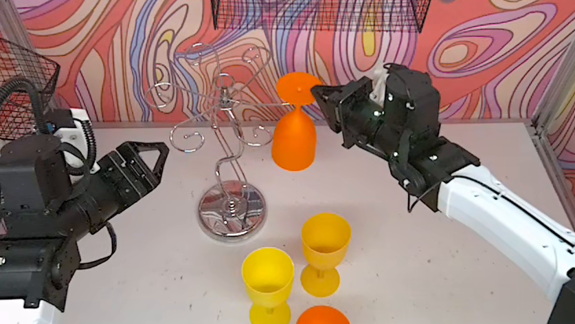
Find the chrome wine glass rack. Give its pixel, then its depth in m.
(230, 210), 1.050 m
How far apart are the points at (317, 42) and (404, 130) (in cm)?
54.0
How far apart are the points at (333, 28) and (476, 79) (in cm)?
37.0
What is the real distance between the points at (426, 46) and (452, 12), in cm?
10.0
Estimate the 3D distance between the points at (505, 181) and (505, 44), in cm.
30.8
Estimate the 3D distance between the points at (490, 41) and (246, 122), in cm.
60.0
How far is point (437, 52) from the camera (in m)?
1.144
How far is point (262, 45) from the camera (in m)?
1.125
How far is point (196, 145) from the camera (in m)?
0.761
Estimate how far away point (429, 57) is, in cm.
115.7
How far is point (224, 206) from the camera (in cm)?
104.7
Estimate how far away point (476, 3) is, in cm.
105.8
